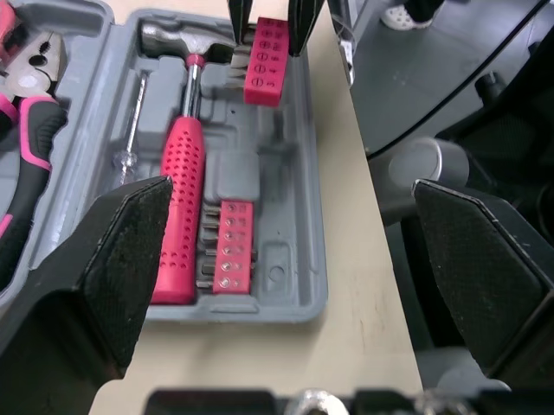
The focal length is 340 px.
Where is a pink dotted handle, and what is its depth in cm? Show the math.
Location: (264, 81)
Opposite edges: (250, 59), (285, 65)
Size in the image = sqrt((285 - 250)^2 + (65 - 59)^2) = 36 px
True size: about 1.7 cm
Distance from the camera = focal length * true size / size in the image = 340 * 1.7 / 36 = 16.1 cm
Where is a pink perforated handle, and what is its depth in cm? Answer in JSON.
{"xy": [183, 151], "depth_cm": 18.1}
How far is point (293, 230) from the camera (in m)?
0.18
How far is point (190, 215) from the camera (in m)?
0.17
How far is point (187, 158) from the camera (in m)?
0.18
